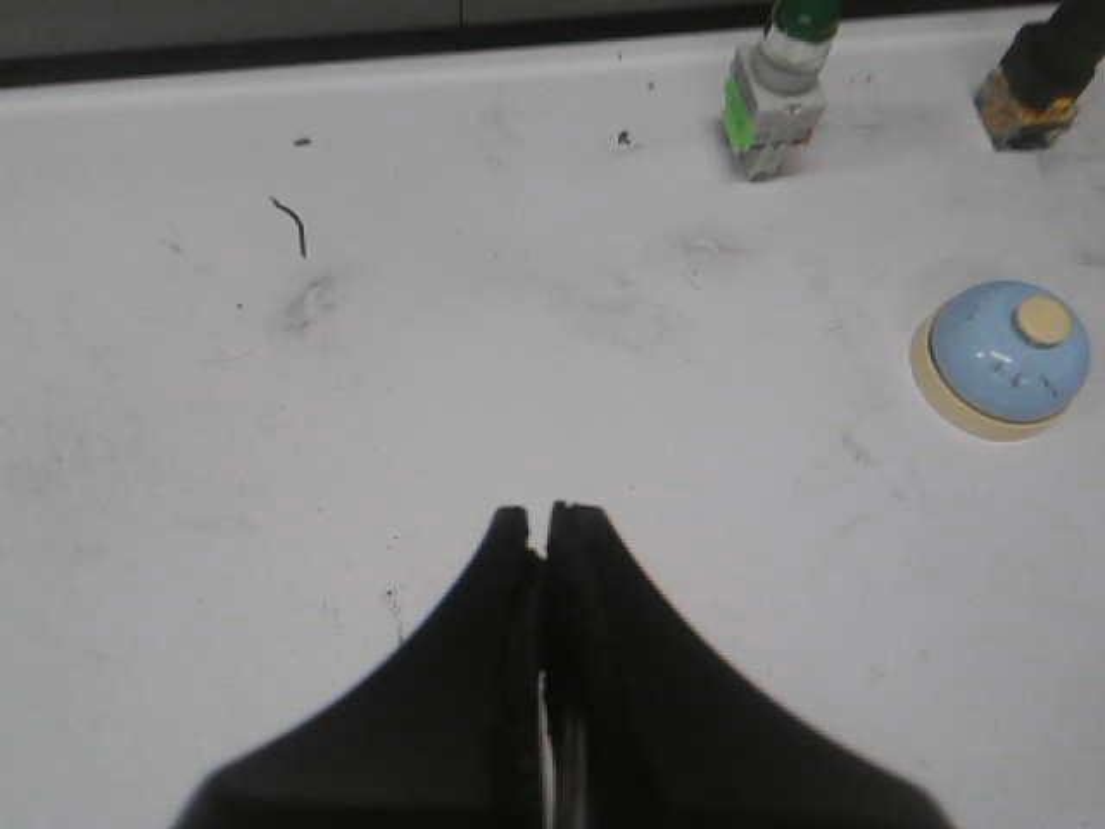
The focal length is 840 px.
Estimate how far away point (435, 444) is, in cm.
32.7
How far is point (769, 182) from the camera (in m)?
0.398
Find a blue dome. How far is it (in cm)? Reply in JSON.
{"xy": [1014, 379], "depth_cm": 32.0}
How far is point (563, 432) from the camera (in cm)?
33.4
